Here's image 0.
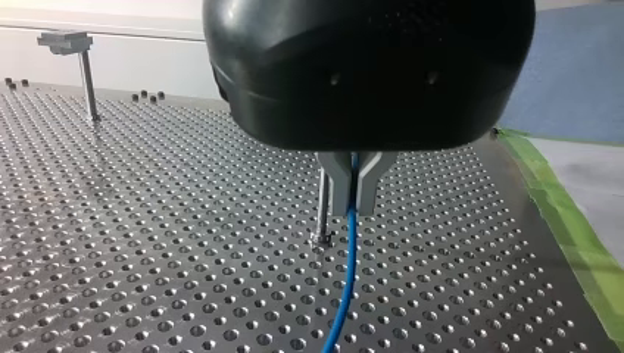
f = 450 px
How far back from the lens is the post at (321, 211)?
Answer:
14.0 inches
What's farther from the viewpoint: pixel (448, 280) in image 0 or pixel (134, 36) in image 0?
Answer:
pixel (134, 36) in image 0
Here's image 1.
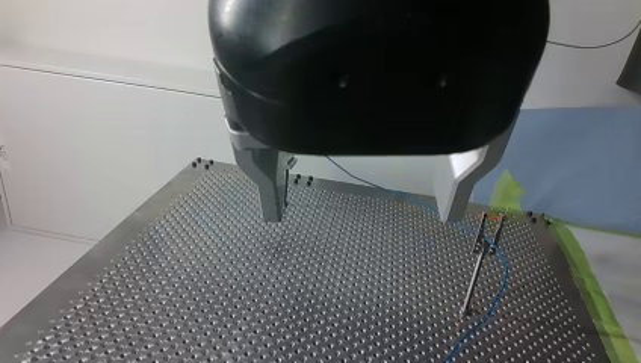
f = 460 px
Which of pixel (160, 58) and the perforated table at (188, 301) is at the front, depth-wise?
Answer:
the perforated table at (188, 301)
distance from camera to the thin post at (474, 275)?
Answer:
26.5 inches
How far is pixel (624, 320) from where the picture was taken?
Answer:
28.6 inches
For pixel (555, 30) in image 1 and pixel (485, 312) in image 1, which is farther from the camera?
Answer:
pixel (555, 30) in image 1
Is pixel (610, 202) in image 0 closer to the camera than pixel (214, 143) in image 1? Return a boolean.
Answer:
true
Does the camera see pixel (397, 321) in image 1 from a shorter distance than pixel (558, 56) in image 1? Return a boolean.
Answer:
true
